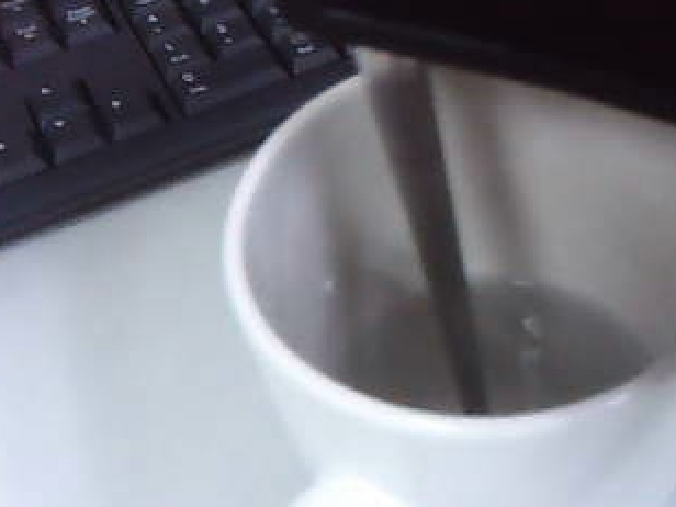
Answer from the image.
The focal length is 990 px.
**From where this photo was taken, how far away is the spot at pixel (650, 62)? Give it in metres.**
The spot at pixel (650, 62) has a depth from the camera of 0.131m.

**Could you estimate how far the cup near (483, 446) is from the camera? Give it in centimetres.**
Seen from the camera, the cup near (483, 446) lies at a depth of 13.4cm.

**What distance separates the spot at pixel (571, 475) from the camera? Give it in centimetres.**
From the viewpoint of this photo, the spot at pixel (571, 475) is 14.2cm away.

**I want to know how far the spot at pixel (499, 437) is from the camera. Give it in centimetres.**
From where the picture was taken, the spot at pixel (499, 437) is about 13.2cm away.

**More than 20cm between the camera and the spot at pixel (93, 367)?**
Yes.

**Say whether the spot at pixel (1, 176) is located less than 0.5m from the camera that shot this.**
Yes.

